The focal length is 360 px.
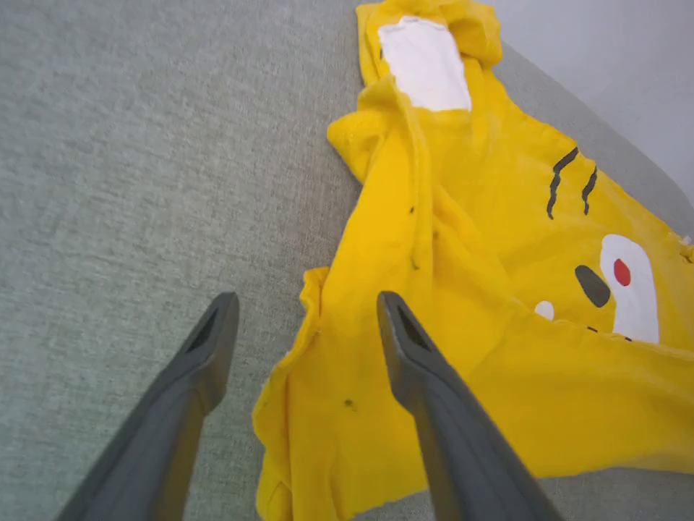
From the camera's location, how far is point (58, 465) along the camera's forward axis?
102mm

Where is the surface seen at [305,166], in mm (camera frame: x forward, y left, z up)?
(162, 19, 43)

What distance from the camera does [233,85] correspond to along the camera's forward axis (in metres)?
0.155

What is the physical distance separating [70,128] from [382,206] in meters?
0.117

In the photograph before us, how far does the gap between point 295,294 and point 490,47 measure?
0.220 m

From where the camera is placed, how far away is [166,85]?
0.139 meters

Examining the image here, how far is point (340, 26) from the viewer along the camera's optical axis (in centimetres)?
21.0

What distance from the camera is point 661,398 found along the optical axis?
247mm

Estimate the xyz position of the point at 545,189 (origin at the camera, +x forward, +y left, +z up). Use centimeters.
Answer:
(24.9, -13.3, 4.8)

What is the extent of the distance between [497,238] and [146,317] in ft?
0.590

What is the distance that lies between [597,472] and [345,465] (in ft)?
0.612

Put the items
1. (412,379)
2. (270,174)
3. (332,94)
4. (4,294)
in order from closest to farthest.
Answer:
(412,379) < (4,294) < (270,174) < (332,94)

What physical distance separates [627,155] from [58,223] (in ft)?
1.639

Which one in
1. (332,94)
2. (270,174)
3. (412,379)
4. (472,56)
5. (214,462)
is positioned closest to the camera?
(412,379)

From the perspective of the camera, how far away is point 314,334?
12.3 cm

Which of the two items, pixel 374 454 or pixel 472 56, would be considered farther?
pixel 472 56

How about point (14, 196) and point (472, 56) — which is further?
point (472, 56)

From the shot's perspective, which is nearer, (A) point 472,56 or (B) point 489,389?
(B) point 489,389

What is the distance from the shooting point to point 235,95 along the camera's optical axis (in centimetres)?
15.4

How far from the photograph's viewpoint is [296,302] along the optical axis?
145 mm

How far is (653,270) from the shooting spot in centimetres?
30.3

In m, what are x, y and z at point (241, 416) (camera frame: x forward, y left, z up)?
(0.129, 0.038, -0.057)

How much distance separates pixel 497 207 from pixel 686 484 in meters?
0.266
